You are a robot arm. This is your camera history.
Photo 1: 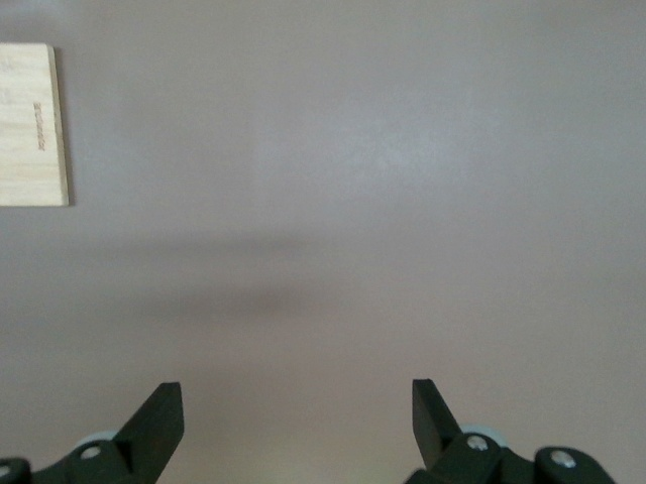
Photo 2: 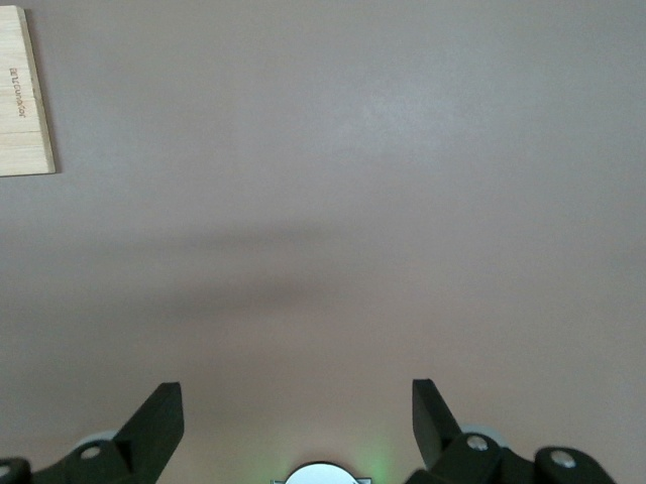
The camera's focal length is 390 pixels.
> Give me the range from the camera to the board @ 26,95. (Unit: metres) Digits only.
0.579
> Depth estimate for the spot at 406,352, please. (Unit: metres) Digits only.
0.666
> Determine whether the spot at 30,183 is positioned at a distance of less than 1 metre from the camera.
yes
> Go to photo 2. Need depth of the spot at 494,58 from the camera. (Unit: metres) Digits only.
0.570
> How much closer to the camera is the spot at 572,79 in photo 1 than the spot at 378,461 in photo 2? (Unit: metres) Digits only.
0.123
